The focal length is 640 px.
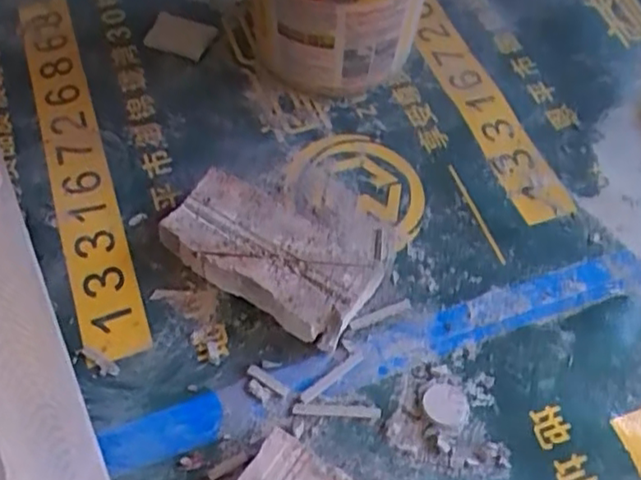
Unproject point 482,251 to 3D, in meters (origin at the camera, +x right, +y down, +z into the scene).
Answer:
(0.182, 0.013, 0.726)

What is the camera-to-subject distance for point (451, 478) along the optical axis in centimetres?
59.2

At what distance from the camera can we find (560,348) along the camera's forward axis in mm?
653

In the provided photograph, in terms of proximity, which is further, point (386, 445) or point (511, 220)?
point (511, 220)

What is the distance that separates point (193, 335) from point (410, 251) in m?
0.25

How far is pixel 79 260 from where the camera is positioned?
2.225 feet

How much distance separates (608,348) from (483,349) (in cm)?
13.3

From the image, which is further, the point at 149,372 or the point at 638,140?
the point at 638,140

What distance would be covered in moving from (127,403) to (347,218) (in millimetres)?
302

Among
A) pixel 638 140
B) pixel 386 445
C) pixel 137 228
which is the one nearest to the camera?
pixel 386 445

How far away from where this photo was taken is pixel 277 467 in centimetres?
54.8

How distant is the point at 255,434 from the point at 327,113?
400 millimetres

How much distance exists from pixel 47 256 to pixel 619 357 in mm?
605

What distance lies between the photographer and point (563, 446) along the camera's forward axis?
0.61 meters

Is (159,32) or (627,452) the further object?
(159,32)

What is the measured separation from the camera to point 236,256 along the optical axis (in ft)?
2.11

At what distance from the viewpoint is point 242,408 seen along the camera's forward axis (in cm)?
61.7

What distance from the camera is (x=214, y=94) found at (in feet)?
2.62

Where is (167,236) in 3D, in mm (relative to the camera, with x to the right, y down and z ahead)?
(-160, -4, 670)

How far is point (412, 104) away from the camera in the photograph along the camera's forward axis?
79.5 cm

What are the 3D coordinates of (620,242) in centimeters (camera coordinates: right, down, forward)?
(35.1, 0.2, 75.9)

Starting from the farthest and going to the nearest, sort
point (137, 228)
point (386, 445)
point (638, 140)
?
point (638, 140) > point (137, 228) > point (386, 445)

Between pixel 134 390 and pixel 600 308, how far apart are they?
49.4 cm
